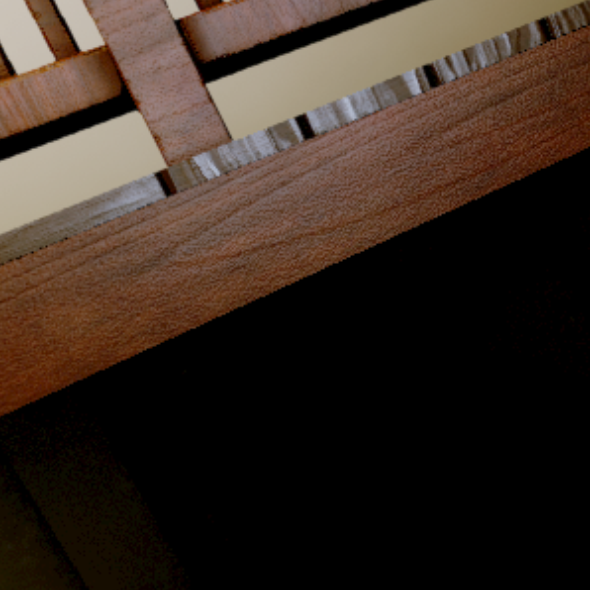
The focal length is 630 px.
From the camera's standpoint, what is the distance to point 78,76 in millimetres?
932

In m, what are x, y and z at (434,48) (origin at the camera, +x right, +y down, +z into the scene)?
(0.56, -0.94, 2.46)

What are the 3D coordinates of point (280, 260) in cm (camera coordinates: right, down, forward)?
(-1, -5, 93)

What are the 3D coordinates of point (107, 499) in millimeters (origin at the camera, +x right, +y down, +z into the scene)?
(-625, 731, 2355)

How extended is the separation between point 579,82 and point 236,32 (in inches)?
20.4

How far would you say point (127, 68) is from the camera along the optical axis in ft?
3.04

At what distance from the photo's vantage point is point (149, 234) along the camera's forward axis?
0.92 metres

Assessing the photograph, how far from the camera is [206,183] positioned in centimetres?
92

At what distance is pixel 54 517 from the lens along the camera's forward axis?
2.35 meters

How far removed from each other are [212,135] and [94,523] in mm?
1844

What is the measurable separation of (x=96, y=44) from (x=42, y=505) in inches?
62.0

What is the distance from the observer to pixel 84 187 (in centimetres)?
239

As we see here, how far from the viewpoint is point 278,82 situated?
2430 mm

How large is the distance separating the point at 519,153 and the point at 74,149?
1799 mm

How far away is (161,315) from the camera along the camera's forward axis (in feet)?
3.01

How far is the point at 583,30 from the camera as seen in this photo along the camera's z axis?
959mm

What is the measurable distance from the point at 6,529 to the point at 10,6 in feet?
5.68

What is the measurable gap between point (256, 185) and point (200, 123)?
0.35ft
